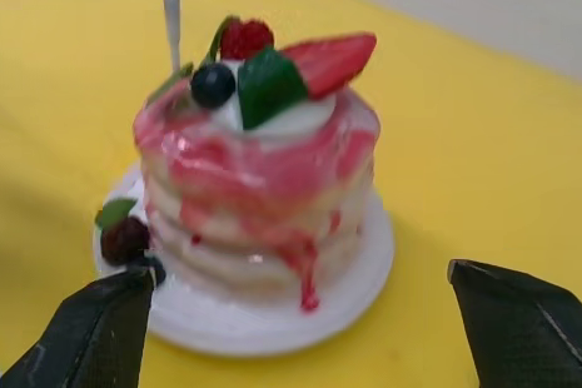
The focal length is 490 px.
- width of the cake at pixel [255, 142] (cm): 7.9
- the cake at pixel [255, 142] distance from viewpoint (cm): 14.6
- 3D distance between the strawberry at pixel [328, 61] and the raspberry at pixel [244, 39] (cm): 2.9
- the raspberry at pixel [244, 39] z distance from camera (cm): 15.9
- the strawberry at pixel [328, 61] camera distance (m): 0.151
